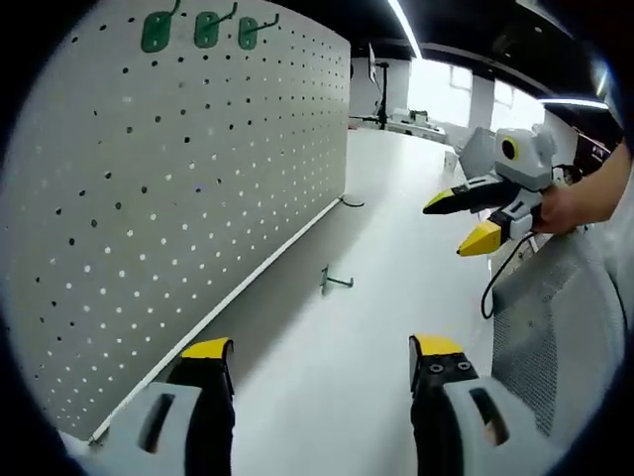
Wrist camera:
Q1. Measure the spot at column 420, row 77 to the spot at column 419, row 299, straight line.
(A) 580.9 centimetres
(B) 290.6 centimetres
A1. (A)

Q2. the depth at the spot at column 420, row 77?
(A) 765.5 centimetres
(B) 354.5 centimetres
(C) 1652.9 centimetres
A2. (B)

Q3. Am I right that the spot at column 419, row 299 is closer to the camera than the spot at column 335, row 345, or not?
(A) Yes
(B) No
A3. (B)

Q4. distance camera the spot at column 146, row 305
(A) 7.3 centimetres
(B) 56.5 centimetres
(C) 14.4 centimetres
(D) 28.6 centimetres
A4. (C)

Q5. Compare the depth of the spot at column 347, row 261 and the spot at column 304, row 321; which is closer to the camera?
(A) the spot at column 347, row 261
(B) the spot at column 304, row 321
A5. (B)

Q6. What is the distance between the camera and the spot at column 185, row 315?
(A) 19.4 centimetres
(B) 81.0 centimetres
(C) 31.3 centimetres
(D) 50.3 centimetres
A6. (A)

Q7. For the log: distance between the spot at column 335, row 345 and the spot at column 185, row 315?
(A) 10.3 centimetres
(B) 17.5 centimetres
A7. (B)

